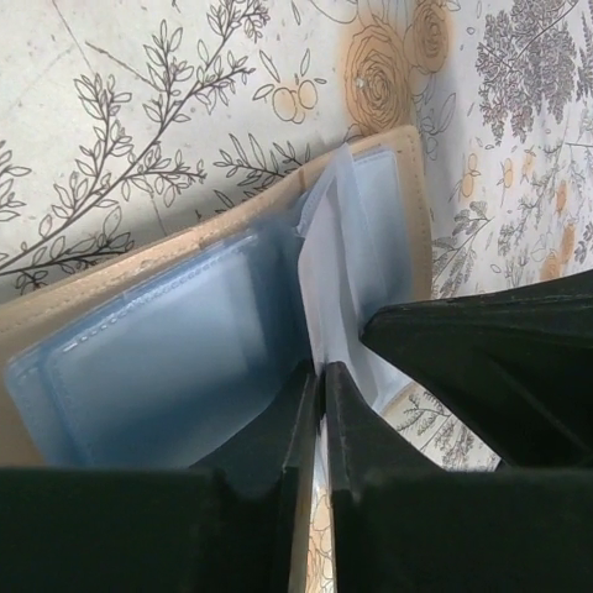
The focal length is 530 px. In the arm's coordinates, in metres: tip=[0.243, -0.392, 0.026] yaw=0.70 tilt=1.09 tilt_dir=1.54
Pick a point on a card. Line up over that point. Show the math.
Card: at (328, 278)
Where the gripper would land: (275, 358)
Offset right in the picture ≈ 0.006 m
Offset up in the picture ≈ 0.025 m
Picture right, in the arm's axes = (cos(yaw), sin(yaw)) = (cos(0.70), sin(0.70)) = (0.765, 0.644)
Picture up, in the arm's axes = (-sin(yaw), cos(yaw)) = (-0.644, 0.765)
Move = offset right · picture right + offset up · picture up = 0.006 · (0.765, 0.644) + 0.025 · (-0.644, 0.765) = (-0.012, 0.023) m
New position = tip + move = (0.243, -0.392) + (-0.012, 0.023) = (0.231, -0.369) m
Distance to move = √((-0.012)² + 0.023²) = 0.026 m
Lined up already (within 0.02 m)? 0.026 ≥ 0.02, so no
